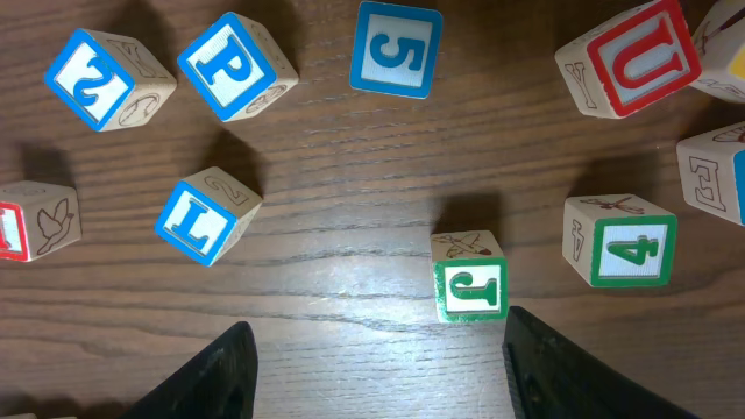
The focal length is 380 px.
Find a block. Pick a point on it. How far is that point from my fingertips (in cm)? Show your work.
Where the fingertips would meet: pixel (367, 346), depth ~ 9.5 cm
Block: pixel (399, 29), depth ~ 13.2 cm
Ahead = object depth - fingertip depth = 13.2 - 9.5 = 3.7 cm
Right of the fingertips ~ 1.1 cm
Down from the fingertips ~ -9.8 cm
Total distance = sqrt(ahead**2 + right**2 + down**2) = sqrt(3.7**2 + 1.1**2 + (-9.8)**2) = 10.5 cm
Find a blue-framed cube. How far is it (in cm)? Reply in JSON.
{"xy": [107, 77], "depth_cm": 14.8}
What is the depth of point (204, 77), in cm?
14.4
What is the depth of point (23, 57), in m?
0.181
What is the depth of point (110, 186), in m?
0.197
